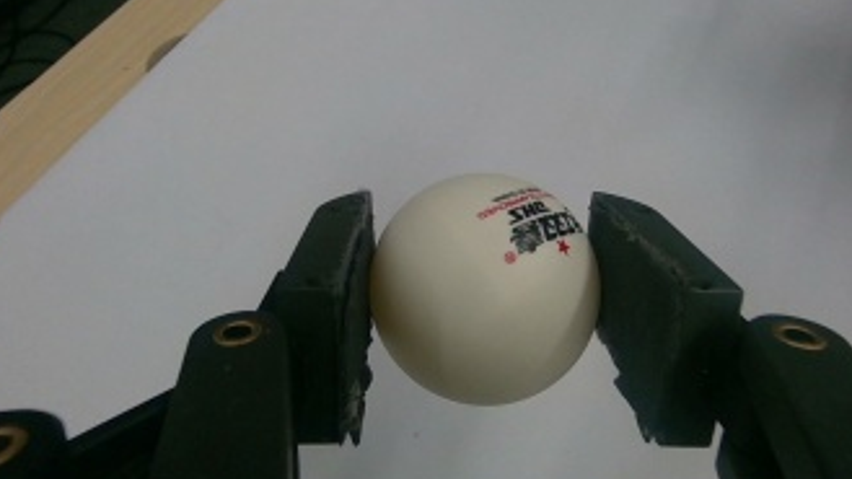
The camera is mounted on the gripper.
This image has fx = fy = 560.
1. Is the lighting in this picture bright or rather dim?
Rather dim and soft
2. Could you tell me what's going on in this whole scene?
A dark gripper is holding a white ping-pong ball with black and red printing between its two jaws. Below it is a plain, pale surface, with a strip of light wood and a dark area in the upper left corner.
3. Distance of the white ping-pong ball at pixel (485, 286) from the lens? Roughly is fine. Tell me briefly.
Around 72 millimetres.
4. How wide is the white ping-pong ball at pixel (485, 286), for grasping purposes? Roughly is fine. Tell me briefly.
Maybe 33 millimetres.
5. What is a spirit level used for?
A spirit level is used to check whether a surface is perfectly horizontal or vertical.
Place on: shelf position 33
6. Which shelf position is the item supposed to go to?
It should go to shelf position 33.
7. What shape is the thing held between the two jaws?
Round, like a sphere
